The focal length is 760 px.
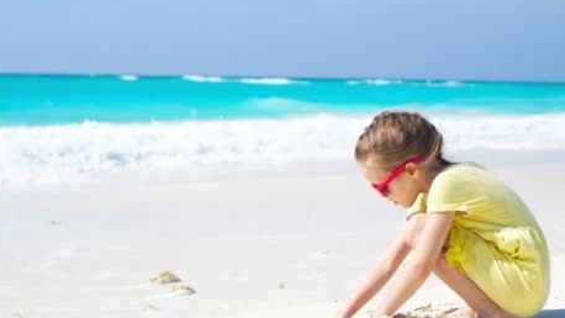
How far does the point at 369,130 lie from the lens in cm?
299

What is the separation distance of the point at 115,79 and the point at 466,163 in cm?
5012

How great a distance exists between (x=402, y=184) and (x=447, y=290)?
142cm

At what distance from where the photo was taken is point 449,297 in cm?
398

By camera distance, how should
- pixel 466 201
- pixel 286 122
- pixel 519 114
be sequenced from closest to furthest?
pixel 466 201, pixel 286 122, pixel 519 114

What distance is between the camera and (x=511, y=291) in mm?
3046

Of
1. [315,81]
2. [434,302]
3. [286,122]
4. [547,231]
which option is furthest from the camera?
[315,81]

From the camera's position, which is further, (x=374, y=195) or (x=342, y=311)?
(x=374, y=195)

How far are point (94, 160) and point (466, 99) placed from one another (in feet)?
89.5

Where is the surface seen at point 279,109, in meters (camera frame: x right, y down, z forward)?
(-0.11, -1.77, 27.09)

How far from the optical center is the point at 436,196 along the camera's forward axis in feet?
9.47

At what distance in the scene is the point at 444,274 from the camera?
120 inches

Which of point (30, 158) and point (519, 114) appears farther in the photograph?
point (519, 114)

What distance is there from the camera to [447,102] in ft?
106

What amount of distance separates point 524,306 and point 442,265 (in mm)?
402

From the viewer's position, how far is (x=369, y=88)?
4801 centimetres

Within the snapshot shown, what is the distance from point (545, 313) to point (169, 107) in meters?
23.4

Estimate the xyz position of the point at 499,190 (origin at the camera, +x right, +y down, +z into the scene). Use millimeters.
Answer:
(856, 124, 3019)

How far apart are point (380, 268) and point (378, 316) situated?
215 mm

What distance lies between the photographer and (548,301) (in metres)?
3.66

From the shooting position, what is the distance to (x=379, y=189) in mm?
3043

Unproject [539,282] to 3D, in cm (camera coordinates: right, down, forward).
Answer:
(103, 50, 307)

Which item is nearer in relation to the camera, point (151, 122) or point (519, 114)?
point (151, 122)
